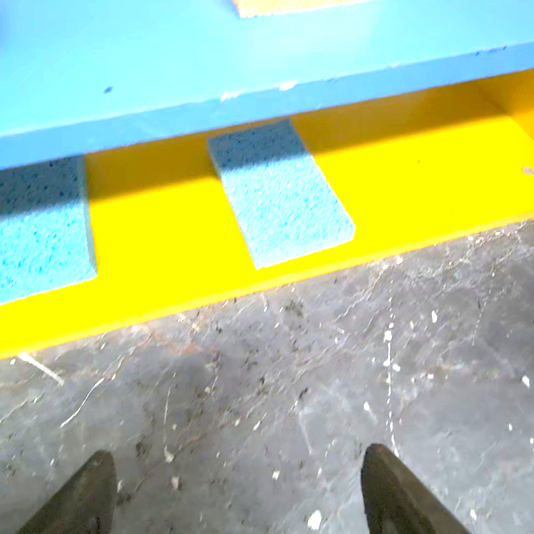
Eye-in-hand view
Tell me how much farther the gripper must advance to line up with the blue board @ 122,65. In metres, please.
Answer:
0.089
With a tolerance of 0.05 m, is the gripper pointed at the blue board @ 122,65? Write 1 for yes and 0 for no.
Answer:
0
